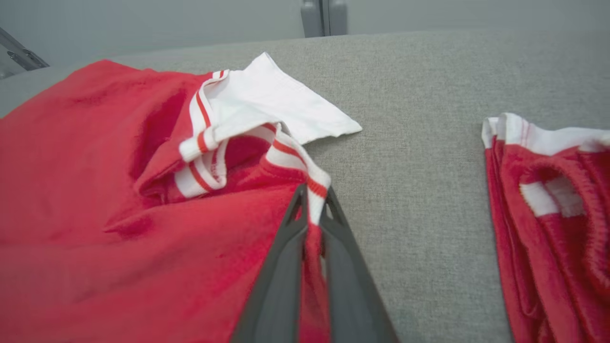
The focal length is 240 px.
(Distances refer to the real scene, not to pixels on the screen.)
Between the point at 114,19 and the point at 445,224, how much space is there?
0.906 m

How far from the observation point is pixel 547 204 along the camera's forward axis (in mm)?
130

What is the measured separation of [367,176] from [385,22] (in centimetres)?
55.6

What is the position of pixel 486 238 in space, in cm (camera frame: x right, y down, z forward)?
(10.9, 4.0, 13.7)

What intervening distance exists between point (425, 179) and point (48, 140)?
0.335 meters

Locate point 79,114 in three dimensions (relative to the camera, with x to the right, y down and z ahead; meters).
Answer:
(-0.222, -0.057, 0.223)

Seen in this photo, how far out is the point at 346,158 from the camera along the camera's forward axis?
17.5cm

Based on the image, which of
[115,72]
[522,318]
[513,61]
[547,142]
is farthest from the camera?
[115,72]

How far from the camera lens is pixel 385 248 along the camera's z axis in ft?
0.468

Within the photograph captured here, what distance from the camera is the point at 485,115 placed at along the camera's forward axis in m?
0.178

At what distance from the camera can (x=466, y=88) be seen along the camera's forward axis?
0.195 meters

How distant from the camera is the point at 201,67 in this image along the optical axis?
265 millimetres

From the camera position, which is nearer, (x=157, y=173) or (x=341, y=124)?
(x=157, y=173)

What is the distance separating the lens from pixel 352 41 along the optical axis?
0.254 meters

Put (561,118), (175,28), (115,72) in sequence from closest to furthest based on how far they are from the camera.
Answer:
(561,118)
(115,72)
(175,28)

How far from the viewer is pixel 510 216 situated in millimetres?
132

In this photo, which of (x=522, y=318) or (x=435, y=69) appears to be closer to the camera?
(x=522, y=318)

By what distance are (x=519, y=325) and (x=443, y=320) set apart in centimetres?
3.6

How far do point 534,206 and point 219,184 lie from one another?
18.9 centimetres

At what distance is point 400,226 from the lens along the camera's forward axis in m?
0.147

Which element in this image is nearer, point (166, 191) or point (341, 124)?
point (166, 191)

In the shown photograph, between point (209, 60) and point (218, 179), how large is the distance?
18.9 cm

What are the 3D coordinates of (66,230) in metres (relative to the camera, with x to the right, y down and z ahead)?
(-0.177, 0.044, 0.167)
